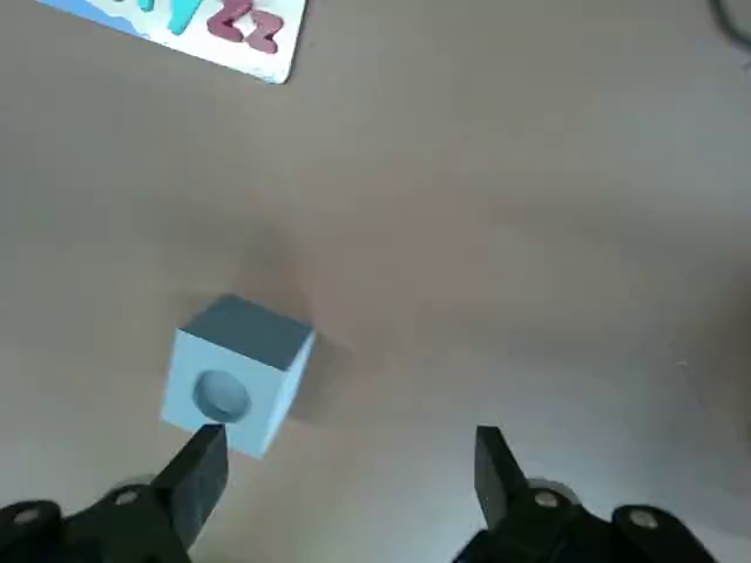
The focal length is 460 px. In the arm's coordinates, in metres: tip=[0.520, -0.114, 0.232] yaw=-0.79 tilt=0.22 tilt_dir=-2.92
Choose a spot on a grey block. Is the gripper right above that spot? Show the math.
Grey block: at (235, 375)
Going straight down, the gripper lands at: (406, 260)
Gap right in the image ~ -0.126 m
Gap up in the image ~ -0.078 m
Image right, in the arm's axes = (cos(yaw), sin(yaw)) = (cos(-0.79), sin(-0.79)) = (0.704, -0.710)
Image up, in the arm's axes = (-sin(yaw), cos(yaw)) = (0.710, 0.704)
Move = gap right * image right + gap up * image up = -0.126 * (0.704, -0.710) + (-0.078) * (0.710, 0.704) = (-0.144, 0.035) m
Goal = tip + move = (0.520, -0.114) + (-0.144, 0.035) = (0.376, -0.079) m
Distance to move = sqrt((-0.144)**2 + 0.035**2) = 0.148 m
Lined up (within 0.02 m)? 0.148 >= 0.02, so no
